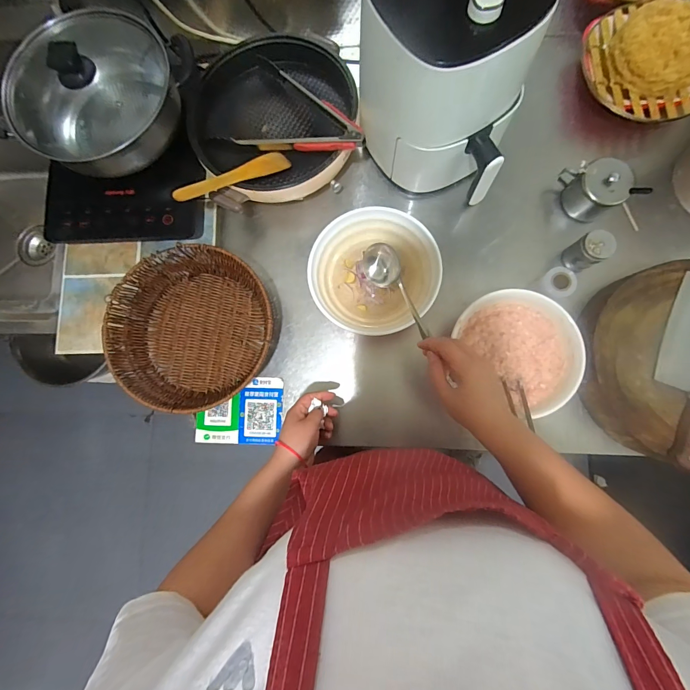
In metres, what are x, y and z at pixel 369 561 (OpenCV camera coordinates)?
(0.016, 0.143, 0.228)

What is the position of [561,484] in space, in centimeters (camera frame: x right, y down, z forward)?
(22.0, 14.1, 35.0)

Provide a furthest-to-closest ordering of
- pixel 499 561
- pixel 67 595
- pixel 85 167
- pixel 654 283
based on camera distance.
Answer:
pixel 67 595 > pixel 85 167 > pixel 654 283 > pixel 499 561

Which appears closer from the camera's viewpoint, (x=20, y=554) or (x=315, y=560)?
(x=315, y=560)

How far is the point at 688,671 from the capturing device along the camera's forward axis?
0.631 feet

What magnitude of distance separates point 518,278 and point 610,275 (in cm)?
15.1

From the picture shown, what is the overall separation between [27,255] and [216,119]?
0.688m

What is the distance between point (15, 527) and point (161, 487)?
1.955 ft

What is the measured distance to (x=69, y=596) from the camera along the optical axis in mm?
1352

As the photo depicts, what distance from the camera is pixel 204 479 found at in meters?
1.458

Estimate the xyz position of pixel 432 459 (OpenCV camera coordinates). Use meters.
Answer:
(0.096, 0.125, 0.378)

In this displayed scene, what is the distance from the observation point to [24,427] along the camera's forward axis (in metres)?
1.417

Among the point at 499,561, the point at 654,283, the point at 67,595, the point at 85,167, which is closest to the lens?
the point at 499,561

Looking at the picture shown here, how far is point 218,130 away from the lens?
618mm

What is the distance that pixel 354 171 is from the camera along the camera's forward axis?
68.7cm

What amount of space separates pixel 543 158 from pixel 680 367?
0.425 m

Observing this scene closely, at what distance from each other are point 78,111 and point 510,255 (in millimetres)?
818

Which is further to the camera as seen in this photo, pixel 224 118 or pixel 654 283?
pixel 224 118

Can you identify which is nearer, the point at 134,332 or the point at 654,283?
the point at 654,283

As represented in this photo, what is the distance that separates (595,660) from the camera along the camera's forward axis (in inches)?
6.87

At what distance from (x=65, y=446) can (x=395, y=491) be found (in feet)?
5.536

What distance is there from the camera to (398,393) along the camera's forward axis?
676mm

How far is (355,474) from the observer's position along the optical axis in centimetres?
33.2
